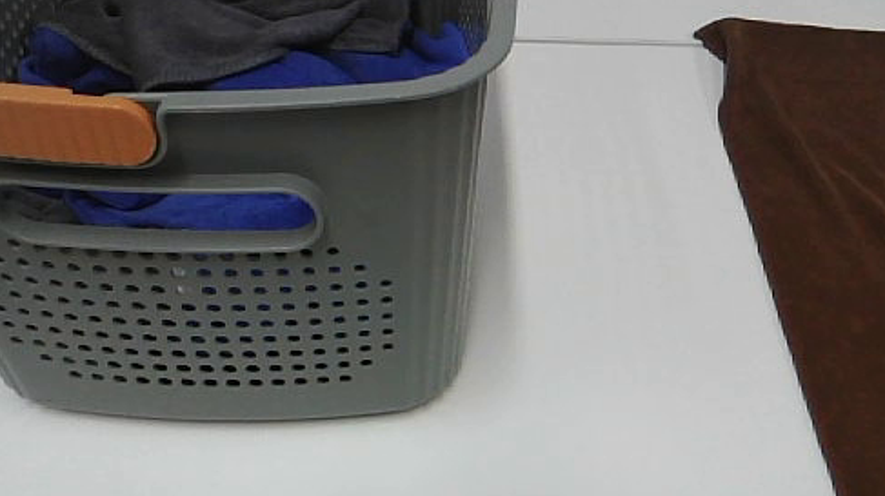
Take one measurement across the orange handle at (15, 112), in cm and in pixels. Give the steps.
Physical span ≈ 2.5 cm
Edges: (11, 157), (19, 83)
Span in pixels = √((19 - 11)² + (157 - 83)²) = 74 px
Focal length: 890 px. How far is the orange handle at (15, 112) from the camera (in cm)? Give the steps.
Distance from the camera = focal length · physical span / span in pixels = 890 · 2.5 / 74 = 30.1 cm
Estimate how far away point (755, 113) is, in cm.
64.0
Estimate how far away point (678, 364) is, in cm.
48.3
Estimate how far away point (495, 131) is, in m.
0.619
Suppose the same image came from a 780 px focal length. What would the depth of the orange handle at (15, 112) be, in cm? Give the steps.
Distance from the camera = focal length · physical span / span in pixels = 780 · 2.5 / 74 = 26.4 cm
